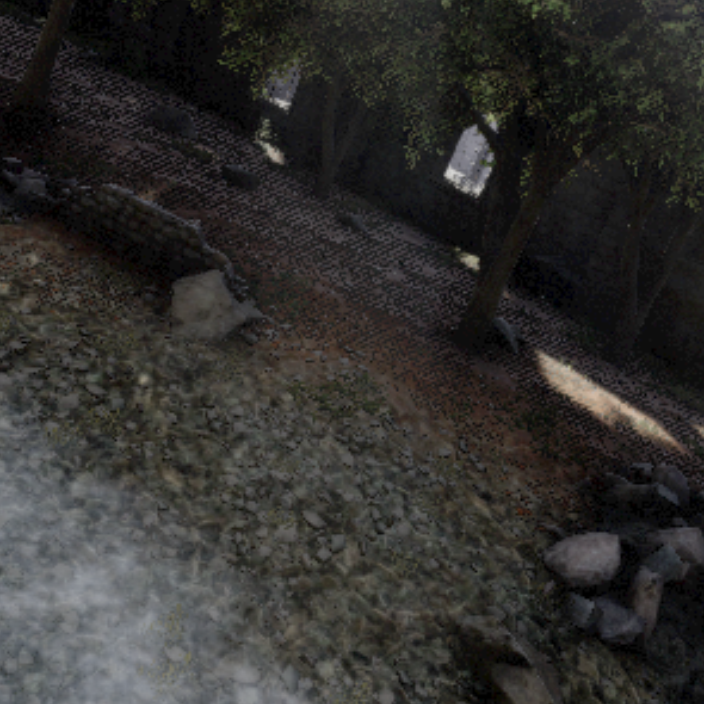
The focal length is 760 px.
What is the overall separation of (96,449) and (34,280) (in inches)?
137

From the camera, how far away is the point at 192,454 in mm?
9343

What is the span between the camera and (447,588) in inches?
351

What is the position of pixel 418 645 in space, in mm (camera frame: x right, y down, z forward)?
(714, 2899, 8177)

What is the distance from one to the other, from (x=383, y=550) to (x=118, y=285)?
5.53 metres

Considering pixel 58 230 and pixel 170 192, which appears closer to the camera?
pixel 58 230

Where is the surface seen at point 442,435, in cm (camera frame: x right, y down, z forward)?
(134, 114, 1119)

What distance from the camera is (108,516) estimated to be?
8.24m

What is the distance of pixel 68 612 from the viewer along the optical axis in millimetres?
7254

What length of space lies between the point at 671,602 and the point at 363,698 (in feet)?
14.1

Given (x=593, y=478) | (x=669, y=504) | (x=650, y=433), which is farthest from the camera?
(x=650, y=433)

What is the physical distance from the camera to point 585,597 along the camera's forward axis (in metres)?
9.51

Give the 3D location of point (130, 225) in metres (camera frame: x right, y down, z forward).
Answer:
(-3.50, -2.09, 12.36)

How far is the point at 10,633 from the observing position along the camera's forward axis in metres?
6.89

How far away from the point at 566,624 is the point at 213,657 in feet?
13.4

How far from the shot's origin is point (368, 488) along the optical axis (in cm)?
983

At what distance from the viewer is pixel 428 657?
26.6 ft

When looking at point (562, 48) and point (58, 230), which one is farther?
point (58, 230)

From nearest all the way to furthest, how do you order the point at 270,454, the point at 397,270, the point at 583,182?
the point at 270,454, the point at 397,270, the point at 583,182

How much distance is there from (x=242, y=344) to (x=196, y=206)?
464 centimetres

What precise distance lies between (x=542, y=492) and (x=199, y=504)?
4.84 meters

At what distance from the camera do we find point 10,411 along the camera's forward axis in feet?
29.6

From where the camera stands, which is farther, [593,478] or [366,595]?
[593,478]
